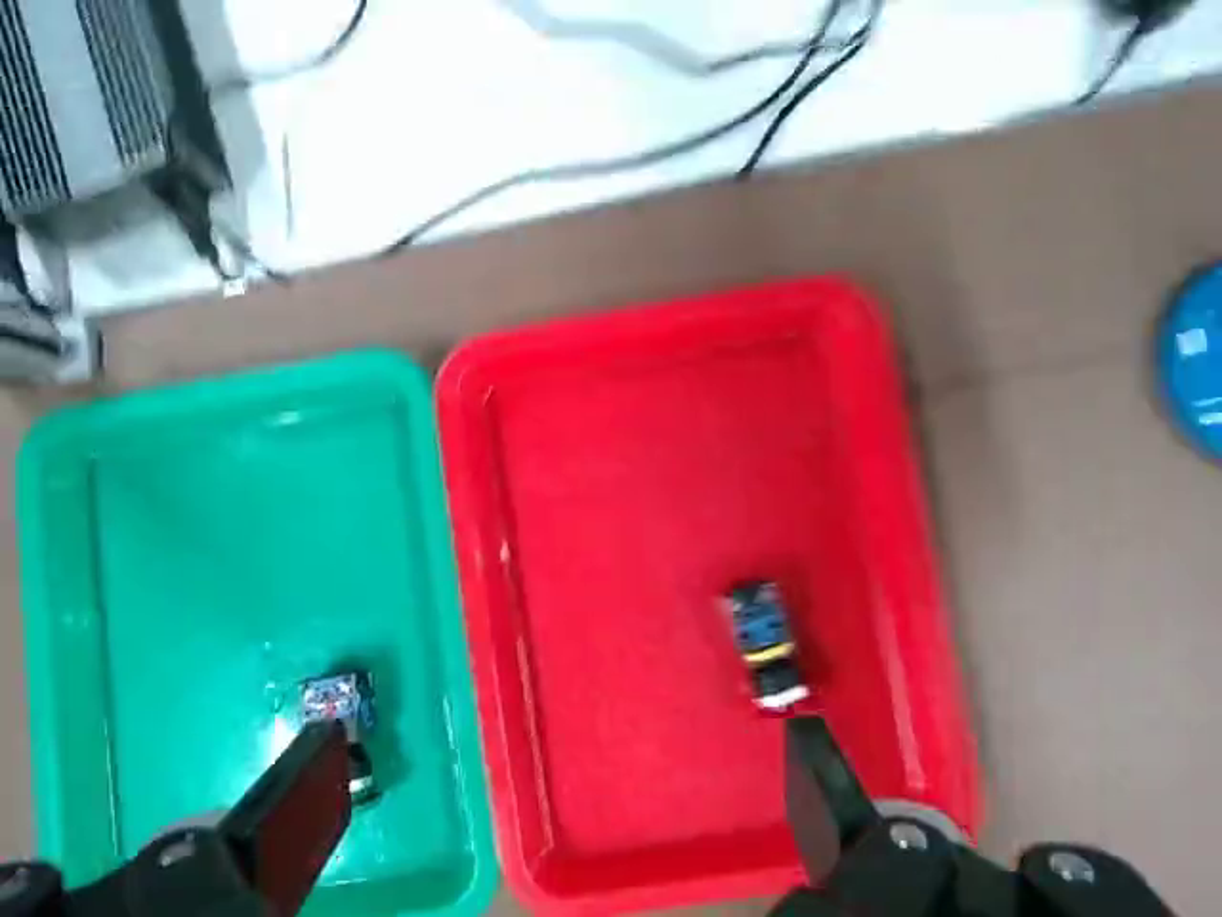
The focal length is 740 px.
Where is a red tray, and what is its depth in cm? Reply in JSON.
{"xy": [646, 459], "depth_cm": 45.2}
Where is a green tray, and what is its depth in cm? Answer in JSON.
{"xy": [235, 535], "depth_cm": 46.2}
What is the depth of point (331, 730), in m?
0.134
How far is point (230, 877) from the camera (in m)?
0.089
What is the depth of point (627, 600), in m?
0.444
